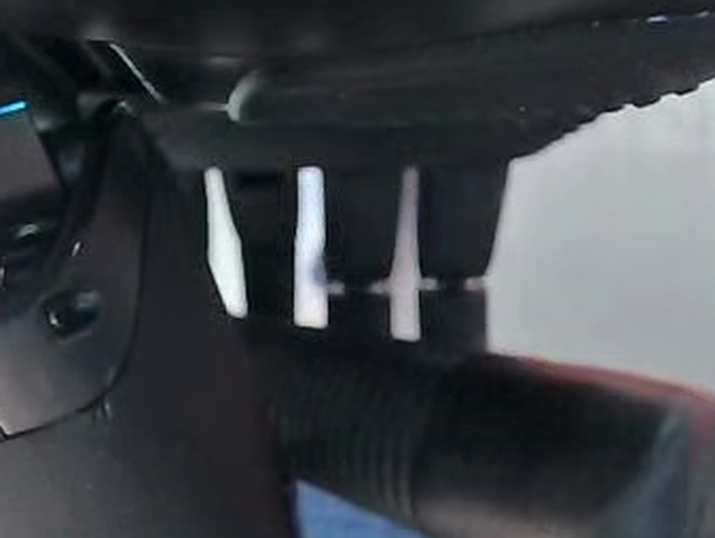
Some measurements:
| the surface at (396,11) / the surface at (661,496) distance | 0.06 meters |
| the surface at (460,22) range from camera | 0.06 meters |
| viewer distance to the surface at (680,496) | 0.07 meters |
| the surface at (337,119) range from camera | 0.07 meters |
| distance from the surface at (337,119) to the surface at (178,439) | 0.04 meters |
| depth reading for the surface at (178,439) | 0.06 meters |
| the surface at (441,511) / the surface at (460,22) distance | 0.06 meters |
